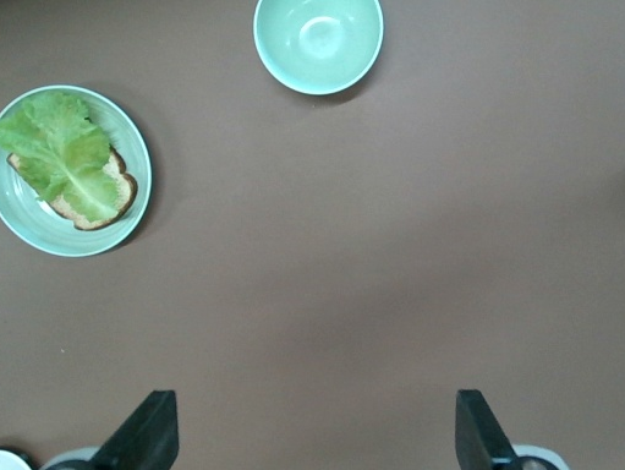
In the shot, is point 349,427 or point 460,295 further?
point 349,427

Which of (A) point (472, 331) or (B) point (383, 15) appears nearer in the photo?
(B) point (383, 15)

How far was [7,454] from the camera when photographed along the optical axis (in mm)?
648

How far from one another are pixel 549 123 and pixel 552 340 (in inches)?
10.34

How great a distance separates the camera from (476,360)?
22.70 inches

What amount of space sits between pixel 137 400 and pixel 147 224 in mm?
232

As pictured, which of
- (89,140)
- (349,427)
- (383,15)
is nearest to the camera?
(383,15)

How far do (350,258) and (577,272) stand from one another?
0.27 metres

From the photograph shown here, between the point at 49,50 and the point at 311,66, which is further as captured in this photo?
the point at 49,50

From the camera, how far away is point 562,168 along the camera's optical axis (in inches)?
20.80

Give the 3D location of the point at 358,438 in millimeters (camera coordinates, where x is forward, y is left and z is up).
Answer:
(610, -60, -261)

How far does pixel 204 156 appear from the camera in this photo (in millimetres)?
574

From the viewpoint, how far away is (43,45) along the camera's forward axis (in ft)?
1.88

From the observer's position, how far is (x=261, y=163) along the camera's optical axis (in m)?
0.57

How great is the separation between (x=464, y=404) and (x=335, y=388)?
488 mm

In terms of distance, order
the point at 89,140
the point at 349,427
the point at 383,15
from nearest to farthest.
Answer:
1. the point at 383,15
2. the point at 89,140
3. the point at 349,427

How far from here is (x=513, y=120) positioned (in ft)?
1.73

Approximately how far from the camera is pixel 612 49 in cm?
50.1

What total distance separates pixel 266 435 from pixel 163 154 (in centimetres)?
37.7

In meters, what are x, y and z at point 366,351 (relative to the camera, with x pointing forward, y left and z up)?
(0.590, -0.068, -0.145)

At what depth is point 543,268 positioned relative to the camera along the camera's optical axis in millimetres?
549

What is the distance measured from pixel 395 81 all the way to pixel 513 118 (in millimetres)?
142

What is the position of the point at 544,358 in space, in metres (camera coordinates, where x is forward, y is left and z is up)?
(0.567, -0.286, -0.152)
